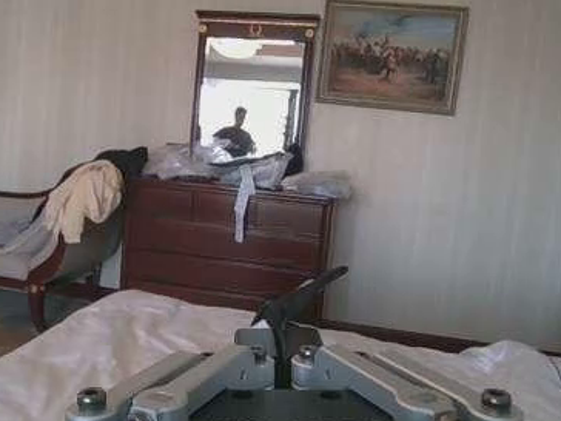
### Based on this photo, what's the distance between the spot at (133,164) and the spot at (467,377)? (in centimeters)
About 235.7 cm

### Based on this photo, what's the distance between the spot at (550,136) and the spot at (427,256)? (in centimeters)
About 96.9 cm

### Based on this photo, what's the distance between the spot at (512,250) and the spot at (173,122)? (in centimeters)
About 219.2 cm

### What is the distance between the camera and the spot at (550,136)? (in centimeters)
About 349.1 cm

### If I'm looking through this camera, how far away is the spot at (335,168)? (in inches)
About 145.4 in

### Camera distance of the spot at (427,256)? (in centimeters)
About 365.9 cm

